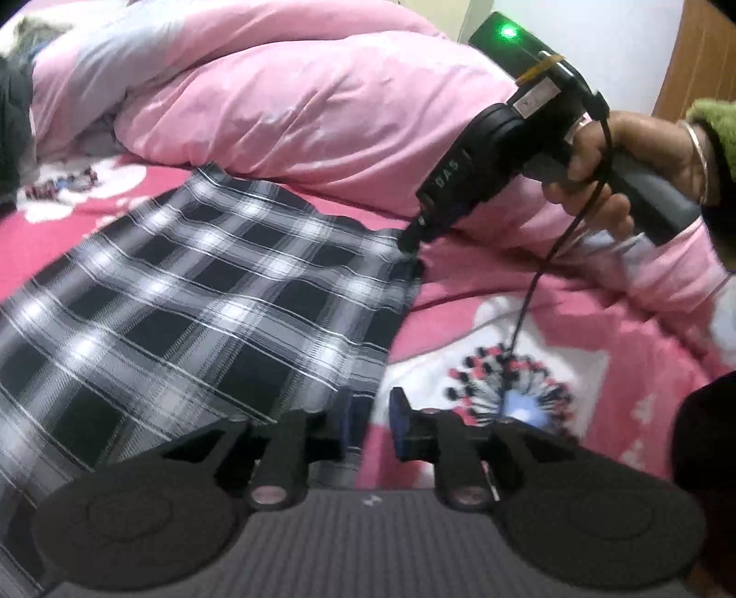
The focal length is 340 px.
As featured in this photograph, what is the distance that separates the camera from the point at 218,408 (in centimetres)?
13.5

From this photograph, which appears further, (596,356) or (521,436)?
(596,356)

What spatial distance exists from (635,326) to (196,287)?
414 millimetres

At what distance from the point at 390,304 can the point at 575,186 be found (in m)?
0.141

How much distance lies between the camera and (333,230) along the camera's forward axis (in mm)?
267

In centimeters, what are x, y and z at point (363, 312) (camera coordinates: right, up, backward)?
(-0.4, 0.2, -20.5)

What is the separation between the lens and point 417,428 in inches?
4.01

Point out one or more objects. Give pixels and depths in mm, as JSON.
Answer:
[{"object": "heaped pale pink quilt", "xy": [293, 96], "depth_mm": 272}, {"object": "black-and-white plaid cloth garment", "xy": [197, 295], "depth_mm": 178}]

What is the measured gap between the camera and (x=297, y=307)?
19.2 cm

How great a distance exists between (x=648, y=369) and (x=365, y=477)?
301 mm

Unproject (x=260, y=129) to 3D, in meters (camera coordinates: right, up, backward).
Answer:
(-0.105, 0.179, -0.286)

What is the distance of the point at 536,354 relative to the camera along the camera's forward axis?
0.227 meters

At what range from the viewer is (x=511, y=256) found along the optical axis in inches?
12.35

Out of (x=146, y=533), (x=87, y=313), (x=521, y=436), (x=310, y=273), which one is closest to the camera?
(x=146, y=533)

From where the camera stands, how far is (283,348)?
6.66 inches

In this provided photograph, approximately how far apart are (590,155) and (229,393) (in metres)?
0.228

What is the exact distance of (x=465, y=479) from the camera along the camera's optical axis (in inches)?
2.57

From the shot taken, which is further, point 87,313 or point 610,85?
point 610,85
